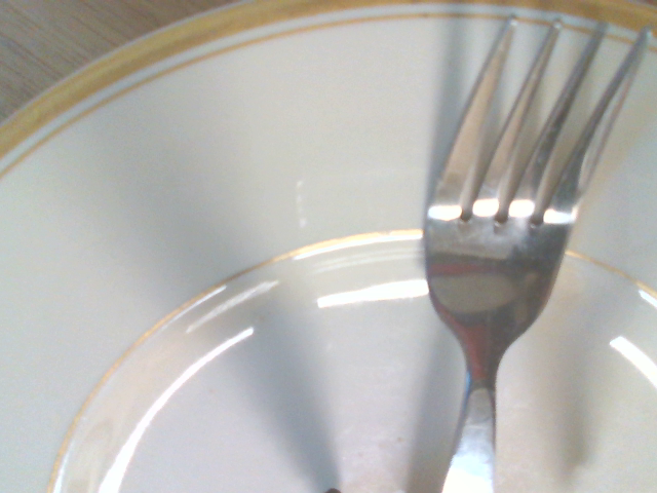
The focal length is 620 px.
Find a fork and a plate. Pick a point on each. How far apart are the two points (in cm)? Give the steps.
Fork: pixel (503, 210), depth ≈ 11.8 cm
Plate: pixel (254, 133), depth ≈ 10.8 cm
Offset across the image ≈ 4.8 cm
Depth offset = 11.8 − 10.8 = 1.0 cm
Straight-line distance = √(offset across the image² + depth offset²) = √(4.8² + 1.0²) = 4.9 cm
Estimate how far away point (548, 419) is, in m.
0.140
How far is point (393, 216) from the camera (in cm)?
12.2
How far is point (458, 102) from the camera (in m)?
0.111
